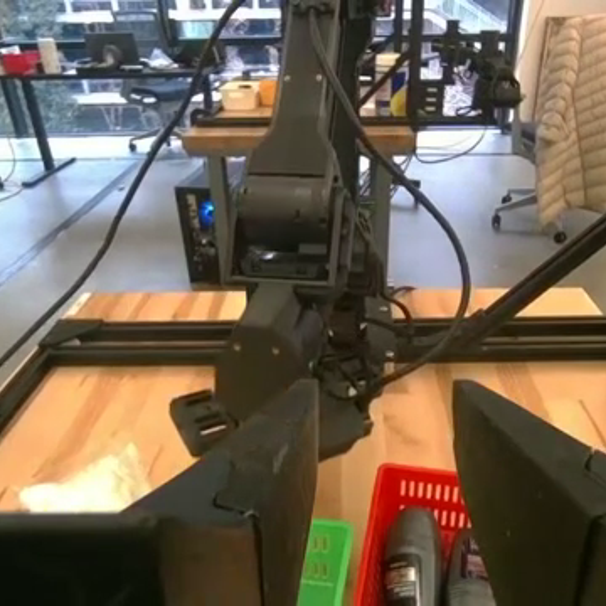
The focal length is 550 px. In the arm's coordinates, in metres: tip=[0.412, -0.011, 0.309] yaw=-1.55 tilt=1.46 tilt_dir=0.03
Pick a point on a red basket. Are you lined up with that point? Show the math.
Red basket: pixel (409, 487)
Spot straight below the gripper: below the image
Offset right in the image ≈ 0.034 m
Offset up in the image ≈ 0.245 m
Image right, in the arm's axes = (cos(yaw), sin(yaw)) = (cos(-1.55), sin(-1.55)) = (0.021, -1.000)
Image up, in the arm's axes = (-sin(yaw), cos(yaw)) = (1.000, 0.021)
Move = offset right * image right + offset up * image up = 0.034 * (0.021, -1.000) + 0.245 * (1.000, 0.021) = (0.246, -0.029) m
Goal = tip + move = (0.412, -0.011) + (0.246, -0.029) = (0.658, -0.040) m
Length of the move = sqrt(0.246^2 + (-0.029)^2) = 0.248 m
Lined up (within 0.02 m)? 0.248 >= 0.02, so no
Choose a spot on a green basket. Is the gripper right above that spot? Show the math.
Green basket: pixel (327, 558)
Spot straight below the gripper: below the image
Offset right in the image ≈ -0.031 m
Offset up in the image ≈ 0.177 m
Image right, in the arm's axes = (cos(yaw), sin(yaw)) = (cos(-1.55), sin(-1.55)) = (0.021, -1.000)
Image up, in the arm's axes = (-sin(yaw), cos(yaw)) = (1.000, 0.021)
Move = offset right * image right + offset up * image up = -0.031 * (0.021, -1.000) + 0.177 * (1.000, 0.021) = (0.176, 0.035) m
Goal = tip + move = (0.412, -0.011) + (0.176, 0.035) = (0.588, 0.024) m
Length of the move = sqrt(0.176^2 + 0.035^2) = 0.179 m
Lined up (within 0.02 m)? 0.179 >= 0.02, so no
